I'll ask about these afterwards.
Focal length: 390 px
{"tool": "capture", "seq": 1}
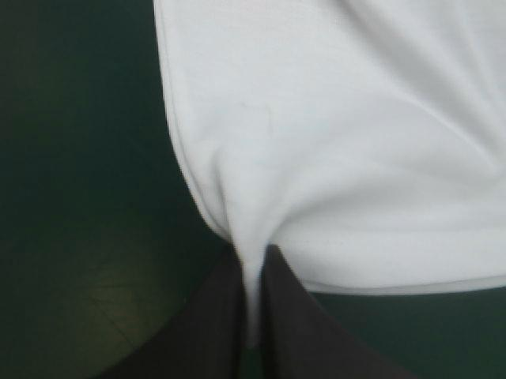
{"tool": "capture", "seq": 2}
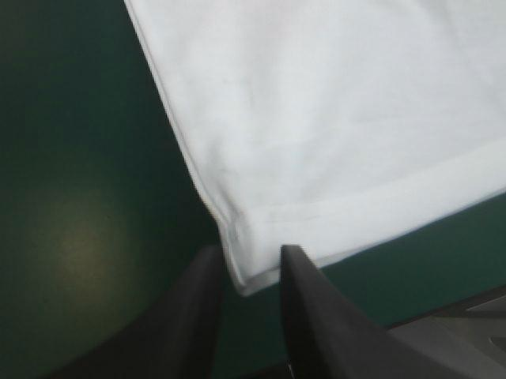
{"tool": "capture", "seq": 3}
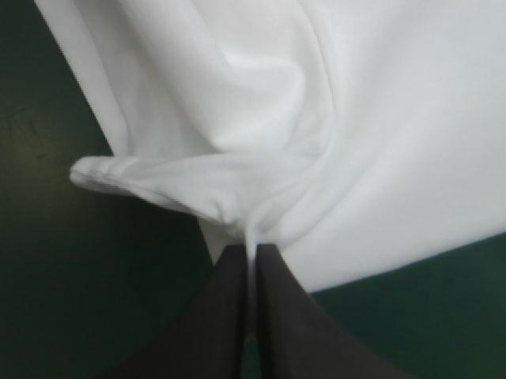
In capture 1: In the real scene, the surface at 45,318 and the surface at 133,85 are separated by 125 millimetres, point to point.
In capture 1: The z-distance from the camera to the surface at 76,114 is 200 millimetres.
